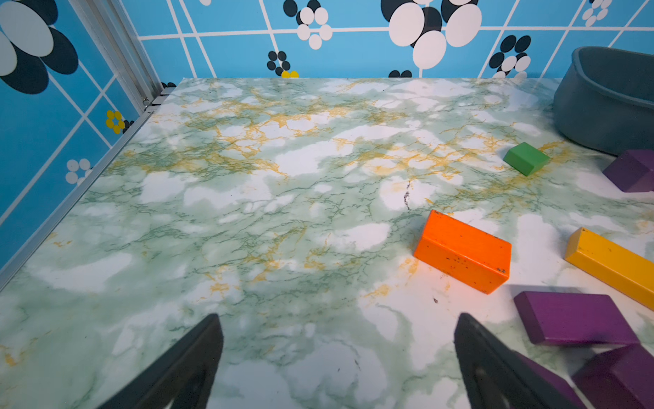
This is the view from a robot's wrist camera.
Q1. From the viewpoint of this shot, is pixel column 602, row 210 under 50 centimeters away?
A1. Yes

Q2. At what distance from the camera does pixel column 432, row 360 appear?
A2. 15.6 centimeters

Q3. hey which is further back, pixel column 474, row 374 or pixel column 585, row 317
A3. Pixel column 585, row 317

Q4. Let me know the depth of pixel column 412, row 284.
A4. 18.5 centimeters

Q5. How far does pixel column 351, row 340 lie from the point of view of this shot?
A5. 16.4 centimeters

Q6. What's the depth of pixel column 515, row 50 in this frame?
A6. 38.2 centimeters

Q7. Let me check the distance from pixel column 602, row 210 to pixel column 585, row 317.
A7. 13.8 centimeters

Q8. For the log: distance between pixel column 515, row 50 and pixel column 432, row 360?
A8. 47.9 centimeters

